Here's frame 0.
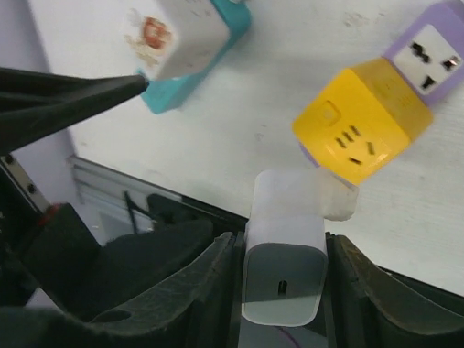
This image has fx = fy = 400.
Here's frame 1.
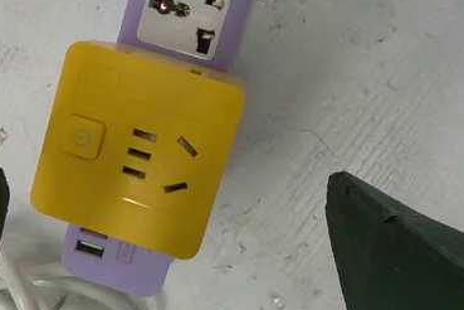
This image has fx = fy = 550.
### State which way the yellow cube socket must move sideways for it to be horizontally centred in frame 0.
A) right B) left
B

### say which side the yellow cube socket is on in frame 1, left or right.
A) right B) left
B

